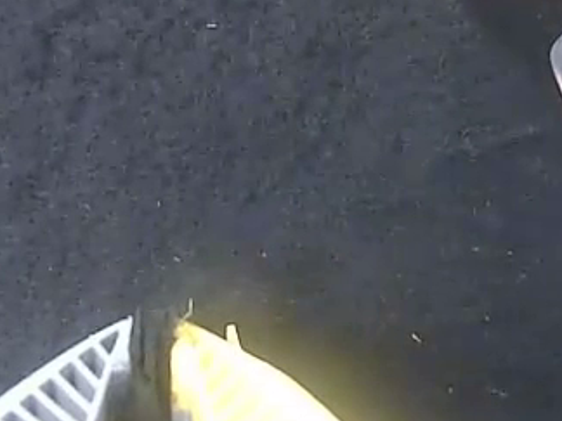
- Estimate the distance between the camera and the spot at (328, 378). Measure in cm. A rough figure will do. Leave out the unit.
= 15
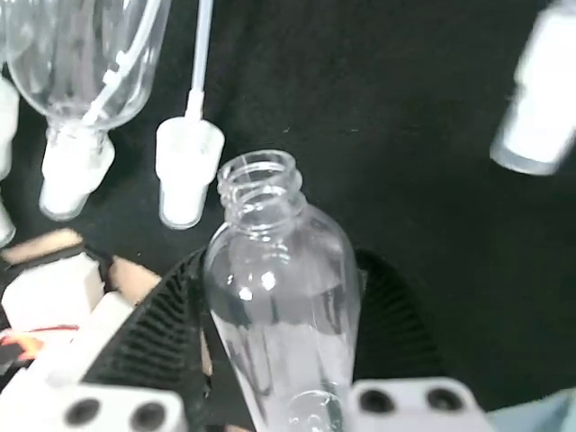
- Estimate the distance between the camera and the spot at (104, 314). Measure in cm. A rough figure will do. Leave out the unit.
= 20
